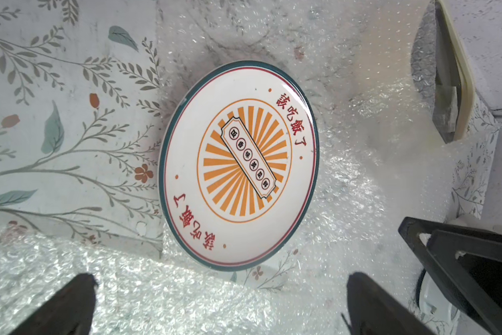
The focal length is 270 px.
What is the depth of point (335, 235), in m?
0.336
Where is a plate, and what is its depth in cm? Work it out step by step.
Location: (239, 149)
Edge pixels: (238, 61), (238, 269)
Apparent span = 269 - 61 = 208 px
Actual span ≈ 18.0 cm
Depth = focal length · actual span / apparent span = 270 · 18.0 / 208 = 23.4 cm
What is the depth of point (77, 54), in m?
0.183
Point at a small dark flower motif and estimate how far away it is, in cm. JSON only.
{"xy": [143, 174], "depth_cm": 21.0}
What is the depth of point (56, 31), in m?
0.176
